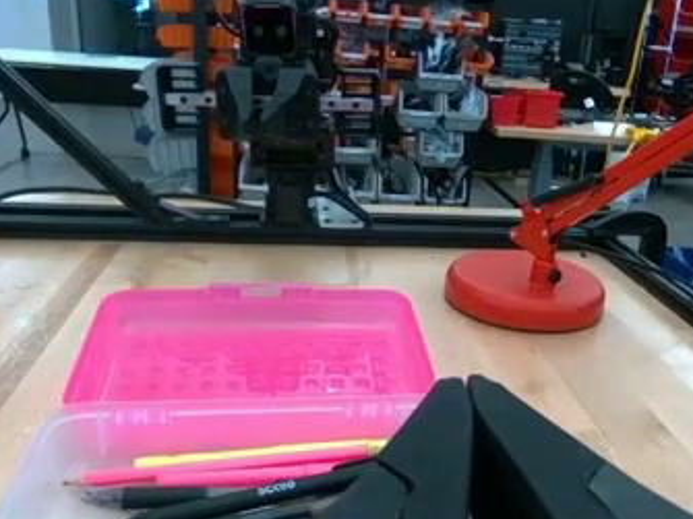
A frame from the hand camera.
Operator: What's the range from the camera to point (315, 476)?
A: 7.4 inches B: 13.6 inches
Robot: B
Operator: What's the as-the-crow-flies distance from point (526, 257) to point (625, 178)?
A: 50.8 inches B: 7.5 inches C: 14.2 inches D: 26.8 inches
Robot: B
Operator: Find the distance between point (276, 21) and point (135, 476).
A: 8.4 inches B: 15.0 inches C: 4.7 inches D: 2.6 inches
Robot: B
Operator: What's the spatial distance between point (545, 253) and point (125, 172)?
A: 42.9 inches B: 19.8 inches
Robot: B
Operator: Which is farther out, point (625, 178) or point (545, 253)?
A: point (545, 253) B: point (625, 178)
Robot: A
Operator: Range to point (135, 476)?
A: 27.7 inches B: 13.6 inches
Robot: B
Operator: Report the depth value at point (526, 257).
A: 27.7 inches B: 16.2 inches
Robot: A
